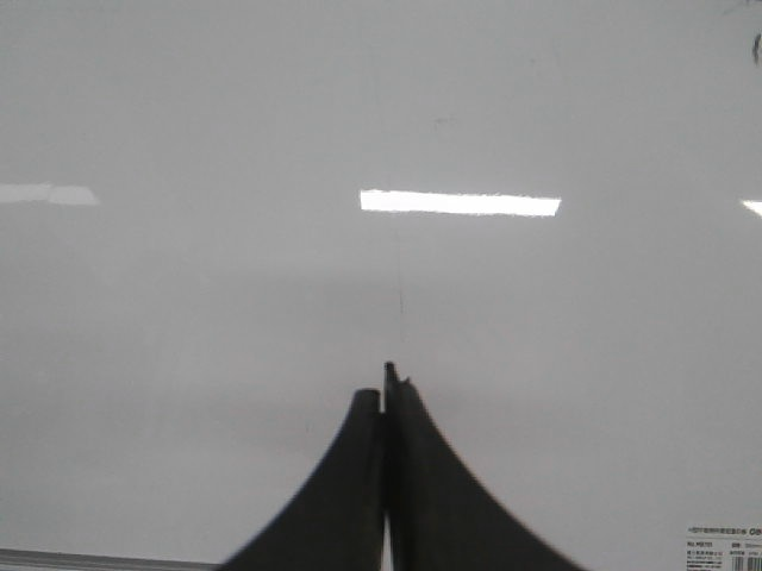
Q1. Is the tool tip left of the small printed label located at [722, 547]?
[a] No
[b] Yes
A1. b

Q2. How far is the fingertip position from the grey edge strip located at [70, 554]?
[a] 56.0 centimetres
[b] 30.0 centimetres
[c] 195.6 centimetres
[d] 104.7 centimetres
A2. b

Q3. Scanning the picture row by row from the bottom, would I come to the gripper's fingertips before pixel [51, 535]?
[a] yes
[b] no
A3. b

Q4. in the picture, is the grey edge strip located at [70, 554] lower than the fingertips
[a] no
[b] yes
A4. b

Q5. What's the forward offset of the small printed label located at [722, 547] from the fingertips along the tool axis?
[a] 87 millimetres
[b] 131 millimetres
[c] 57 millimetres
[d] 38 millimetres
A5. b

